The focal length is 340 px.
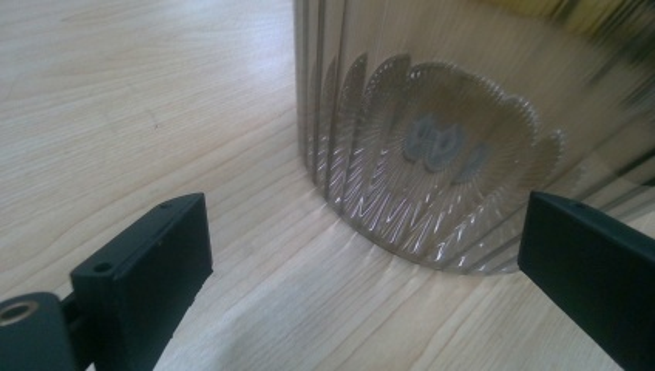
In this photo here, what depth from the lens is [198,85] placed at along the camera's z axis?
0.21m

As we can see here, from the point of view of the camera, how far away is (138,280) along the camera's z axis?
0.06 m

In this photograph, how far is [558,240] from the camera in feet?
0.25

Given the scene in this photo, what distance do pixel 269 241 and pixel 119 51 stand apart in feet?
0.56

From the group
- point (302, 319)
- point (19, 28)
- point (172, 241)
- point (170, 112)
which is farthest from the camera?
point (19, 28)

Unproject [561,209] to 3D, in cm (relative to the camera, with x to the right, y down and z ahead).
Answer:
(5.2, 0.5, 7.5)

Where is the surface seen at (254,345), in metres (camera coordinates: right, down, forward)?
(-0.029, 0.063, 0.133)

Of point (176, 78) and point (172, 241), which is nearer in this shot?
point (172, 241)

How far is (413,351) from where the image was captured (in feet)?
0.46

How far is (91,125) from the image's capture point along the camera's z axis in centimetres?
18.3

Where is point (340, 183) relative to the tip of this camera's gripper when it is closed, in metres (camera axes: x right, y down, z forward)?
(-0.004, -0.009, 0.045)

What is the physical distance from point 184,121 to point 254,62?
0.07 meters

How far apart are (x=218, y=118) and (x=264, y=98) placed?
0.107ft

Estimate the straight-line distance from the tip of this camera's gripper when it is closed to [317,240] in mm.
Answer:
54

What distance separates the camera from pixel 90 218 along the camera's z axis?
0.502 ft

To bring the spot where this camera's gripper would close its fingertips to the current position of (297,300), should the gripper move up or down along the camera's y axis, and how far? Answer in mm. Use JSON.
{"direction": "down", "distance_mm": 42}

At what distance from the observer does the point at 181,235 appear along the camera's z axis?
2.96 inches

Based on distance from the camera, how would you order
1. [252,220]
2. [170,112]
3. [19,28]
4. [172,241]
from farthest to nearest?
[19,28]
[170,112]
[252,220]
[172,241]

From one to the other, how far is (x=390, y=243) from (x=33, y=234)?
0.524 feet

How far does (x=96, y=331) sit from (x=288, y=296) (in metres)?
0.10

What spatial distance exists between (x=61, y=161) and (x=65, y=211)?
3.1cm

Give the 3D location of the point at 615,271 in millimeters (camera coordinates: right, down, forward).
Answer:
(55, 16, 64)

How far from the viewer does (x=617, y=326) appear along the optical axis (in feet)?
0.21

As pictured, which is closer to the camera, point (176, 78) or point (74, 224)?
point (74, 224)

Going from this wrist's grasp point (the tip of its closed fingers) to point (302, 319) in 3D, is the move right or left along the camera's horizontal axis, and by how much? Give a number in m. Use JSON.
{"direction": "left", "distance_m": 0.020}

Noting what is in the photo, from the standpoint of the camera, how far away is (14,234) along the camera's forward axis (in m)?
0.14
